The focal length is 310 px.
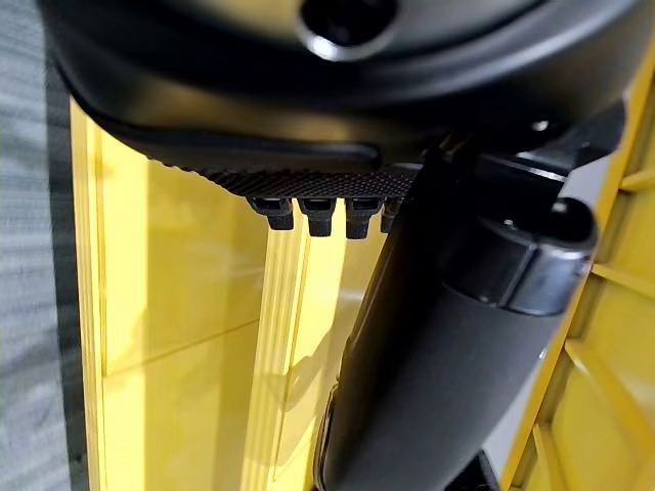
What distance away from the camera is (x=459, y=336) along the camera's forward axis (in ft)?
0.253

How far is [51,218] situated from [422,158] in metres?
0.735

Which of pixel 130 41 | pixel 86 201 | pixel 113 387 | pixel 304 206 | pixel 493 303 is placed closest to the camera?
pixel 130 41

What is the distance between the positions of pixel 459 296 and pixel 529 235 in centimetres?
2.1

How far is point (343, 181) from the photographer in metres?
0.087

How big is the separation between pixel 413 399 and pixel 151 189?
21.72 inches

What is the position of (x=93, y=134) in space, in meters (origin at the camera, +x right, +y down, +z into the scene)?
(-0.327, -0.162, 0.409)

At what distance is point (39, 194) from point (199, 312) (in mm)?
337

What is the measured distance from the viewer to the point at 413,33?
0.047 metres

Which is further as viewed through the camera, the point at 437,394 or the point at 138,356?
the point at 138,356

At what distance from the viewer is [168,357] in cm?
59.6

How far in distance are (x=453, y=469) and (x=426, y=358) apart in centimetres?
3.4

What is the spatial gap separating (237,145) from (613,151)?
0.242 feet

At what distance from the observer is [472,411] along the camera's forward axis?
83 millimetres

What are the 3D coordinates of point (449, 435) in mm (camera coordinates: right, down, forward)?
(29, 47, 84)

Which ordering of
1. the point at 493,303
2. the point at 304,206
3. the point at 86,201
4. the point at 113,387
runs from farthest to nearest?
the point at 113,387
the point at 86,201
the point at 304,206
the point at 493,303

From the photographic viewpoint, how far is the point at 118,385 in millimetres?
526

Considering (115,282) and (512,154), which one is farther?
(115,282)

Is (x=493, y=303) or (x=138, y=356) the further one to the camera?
(x=138, y=356)

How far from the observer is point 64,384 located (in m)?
0.641

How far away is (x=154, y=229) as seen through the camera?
0.519 m

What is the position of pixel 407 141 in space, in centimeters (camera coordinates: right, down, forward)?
(1.3, -2.4, 6.4)

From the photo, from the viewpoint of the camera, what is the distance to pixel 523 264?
0.214ft
